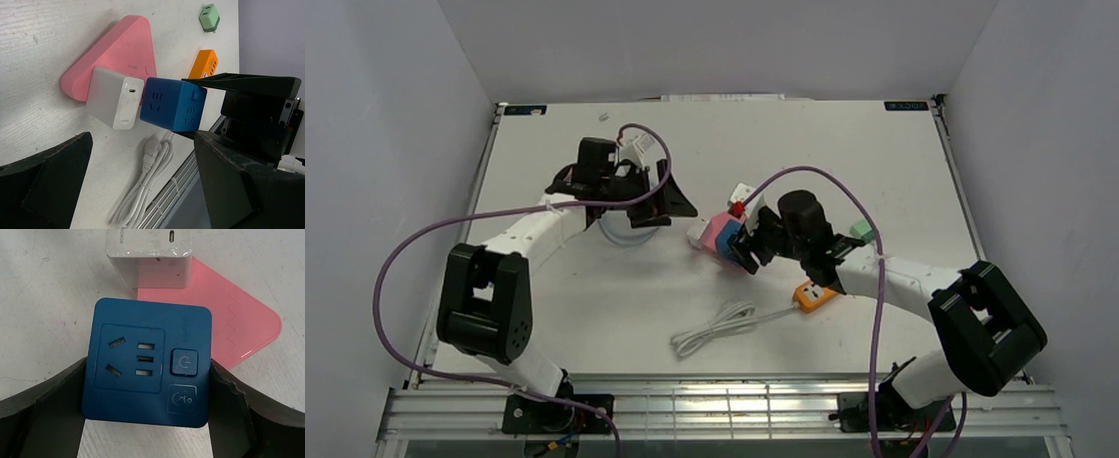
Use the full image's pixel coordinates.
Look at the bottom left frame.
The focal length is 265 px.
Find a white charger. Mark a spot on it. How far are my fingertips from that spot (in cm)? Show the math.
Where the fingertips would meet: pixel (147, 364), depth: about 14.9 cm
White charger: pixel (149, 250), depth: about 16.3 cm
Forward = object depth - fingertip depth = 16.3 - 14.9 = 1.4 cm
Right of the fingertips: about 0.1 cm
Down from the fingertips: about -6.9 cm
Straight-line distance = sqrt(forward^2 + right^2 + down^2) = sqrt(1.4^2 + 0.1^2 + (-6.9)^2) = 7.0 cm
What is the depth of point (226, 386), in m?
0.101
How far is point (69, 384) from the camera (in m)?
0.110
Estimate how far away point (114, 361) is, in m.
0.122
